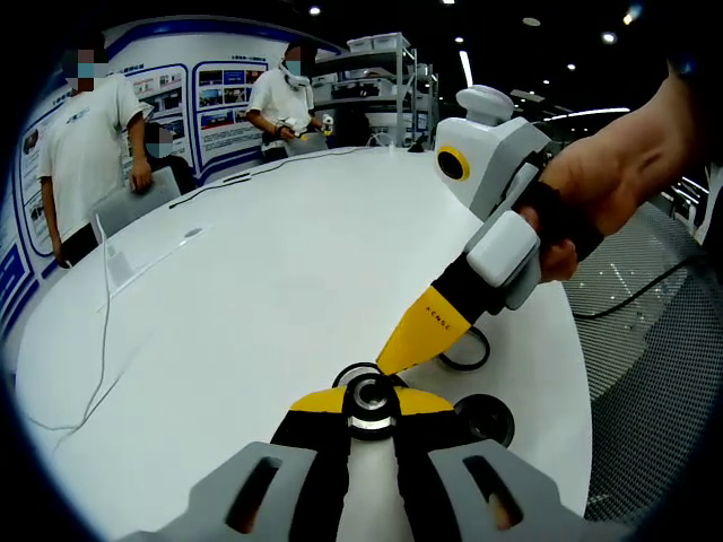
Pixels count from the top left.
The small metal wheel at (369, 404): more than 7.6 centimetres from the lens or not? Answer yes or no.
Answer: yes
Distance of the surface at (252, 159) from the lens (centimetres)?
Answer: approximately 223.4 centimetres
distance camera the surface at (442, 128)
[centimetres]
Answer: approximately 13.4 centimetres
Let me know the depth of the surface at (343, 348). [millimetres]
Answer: approximately 174 millimetres
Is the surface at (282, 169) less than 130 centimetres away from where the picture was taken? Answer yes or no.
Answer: yes
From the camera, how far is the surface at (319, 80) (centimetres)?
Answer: approximately 203.9 centimetres
